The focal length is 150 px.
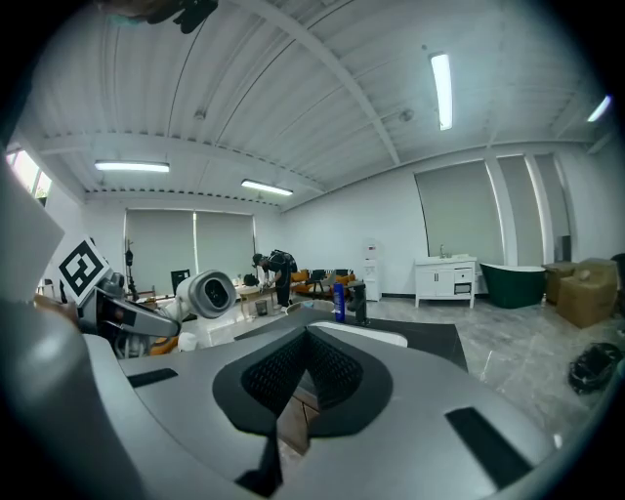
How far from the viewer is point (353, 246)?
343.7 centimetres

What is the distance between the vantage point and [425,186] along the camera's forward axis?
2398 millimetres

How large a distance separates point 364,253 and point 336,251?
84.0 cm

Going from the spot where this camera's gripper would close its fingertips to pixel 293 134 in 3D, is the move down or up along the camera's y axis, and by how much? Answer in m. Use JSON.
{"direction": "up", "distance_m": 1.811}

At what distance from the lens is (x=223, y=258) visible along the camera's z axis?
12.043 ft

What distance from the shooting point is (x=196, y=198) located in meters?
3.101

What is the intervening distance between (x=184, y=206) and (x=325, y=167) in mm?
3561

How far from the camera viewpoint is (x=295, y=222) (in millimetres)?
4593

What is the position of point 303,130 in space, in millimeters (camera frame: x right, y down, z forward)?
(-122, -1770, 1783)

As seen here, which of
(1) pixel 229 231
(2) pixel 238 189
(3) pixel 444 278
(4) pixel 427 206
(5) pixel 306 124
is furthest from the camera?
(1) pixel 229 231

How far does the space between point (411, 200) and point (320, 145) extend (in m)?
2.053

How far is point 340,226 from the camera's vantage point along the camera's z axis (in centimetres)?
362.4

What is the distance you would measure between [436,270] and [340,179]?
282.8 centimetres

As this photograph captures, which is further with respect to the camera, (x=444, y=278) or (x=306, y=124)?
(x=444, y=278)

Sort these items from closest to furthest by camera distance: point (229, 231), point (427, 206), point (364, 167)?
point (427, 206) → point (364, 167) → point (229, 231)

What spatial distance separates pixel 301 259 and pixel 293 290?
104.2cm

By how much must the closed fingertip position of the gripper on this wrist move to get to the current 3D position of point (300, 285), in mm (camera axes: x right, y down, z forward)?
(-283, 803, 3589)

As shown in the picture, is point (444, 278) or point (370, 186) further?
point (370, 186)

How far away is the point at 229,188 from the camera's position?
3.190m

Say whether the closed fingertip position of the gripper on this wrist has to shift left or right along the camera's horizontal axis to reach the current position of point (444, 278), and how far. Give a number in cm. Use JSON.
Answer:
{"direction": "right", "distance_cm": 218.2}

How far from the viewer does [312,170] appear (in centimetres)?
293.2

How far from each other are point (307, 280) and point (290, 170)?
8.744 feet

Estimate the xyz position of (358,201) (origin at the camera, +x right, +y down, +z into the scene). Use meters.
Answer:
(1.113, -1.191, 3.284)

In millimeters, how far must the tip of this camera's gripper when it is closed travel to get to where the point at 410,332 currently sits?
657

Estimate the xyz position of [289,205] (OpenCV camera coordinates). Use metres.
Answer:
(-0.706, -1.489, 4.555)

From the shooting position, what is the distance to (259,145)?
6.527ft

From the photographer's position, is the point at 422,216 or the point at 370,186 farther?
the point at 370,186
